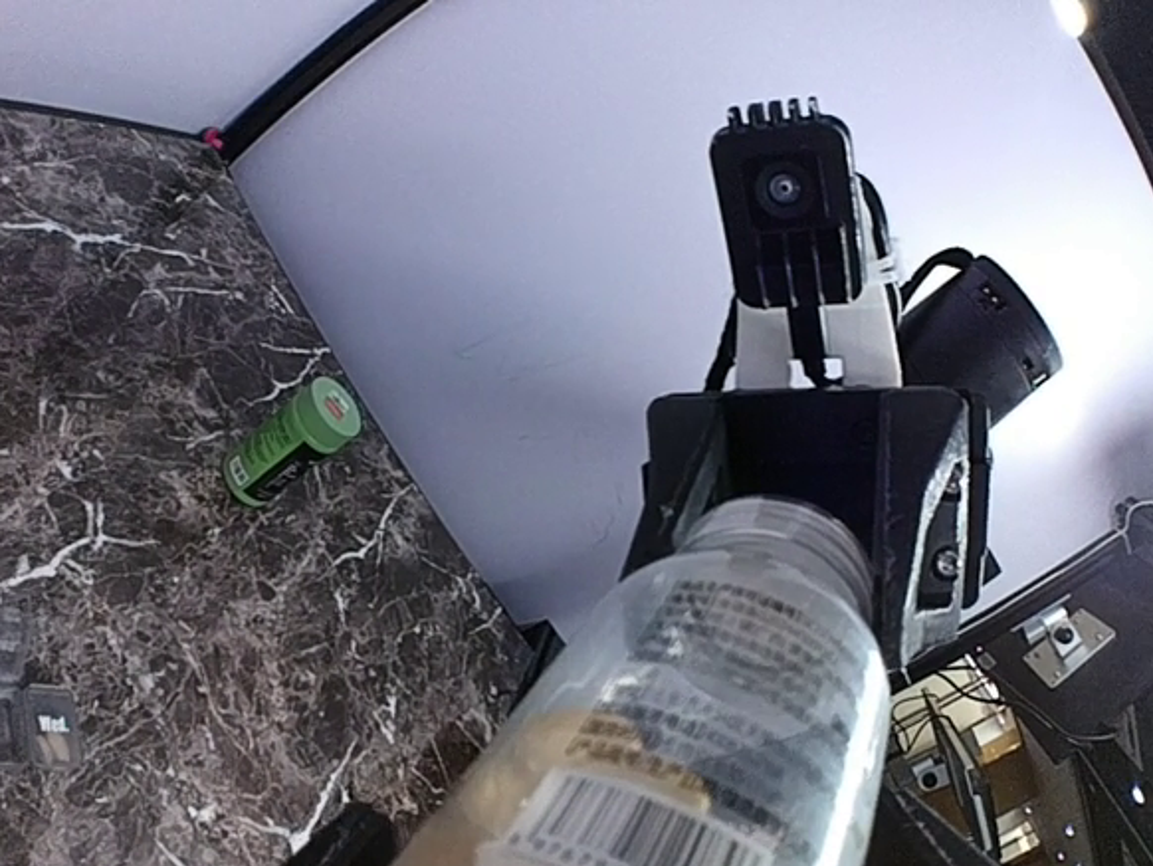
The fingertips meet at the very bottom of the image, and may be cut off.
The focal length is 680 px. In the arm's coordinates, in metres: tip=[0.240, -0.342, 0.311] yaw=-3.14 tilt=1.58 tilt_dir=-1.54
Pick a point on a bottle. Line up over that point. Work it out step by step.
Bottle: pixel (670, 797)
Spot straight below the gripper: (632, 839)
Error right in the picture ~ -0.030 m (measured in the arm's xy plane; from this camera angle, the point appears right of the landing spot)
Error up in the picture ~ -0.023 m (measured in the arm's xy plane; from this camera angle, the point appears above the landing spot)
Picture right, in the arm's axes = (cos(yaw), sin(yaw)) = (cos(-3.14), sin(-3.14)) = (-1.000, -0.002)
Picture up, in the arm's axes = (-sin(yaw), cos(yaw)) = (0.002, -1.000)
Move = error right * picture right + error up * picture up = -0.030 * (-1.000, -0.002) + (-0.023) * (0.002, -1.000) = (0.030, 0.023) m
Target = tip + move = (0.240, -0.342) + (0.030, 0.023) = (0.270, -0.319) m
Distance to move = sqrt(0.030**2 + 0.023**2) = 0.038 m
Lined up before the move (within 0.02 m)? 0.038 >= 0.02, so no
